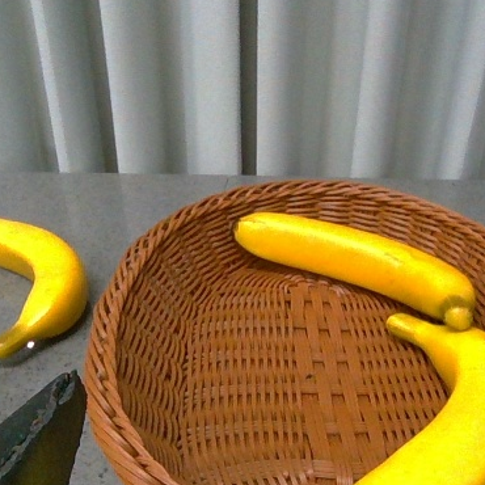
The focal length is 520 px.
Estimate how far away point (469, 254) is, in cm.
35.7
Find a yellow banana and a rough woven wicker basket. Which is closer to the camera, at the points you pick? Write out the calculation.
Yellow banana: at (378, 264), depth ≈ 36.0 cm
Rough woven wicker basket: at (251, 383), depth ≈ 30.7 cm
Depths: 30.7 < 36.0
Answer: rough woven wicker basket
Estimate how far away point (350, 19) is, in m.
0.574
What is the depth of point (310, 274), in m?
0.407
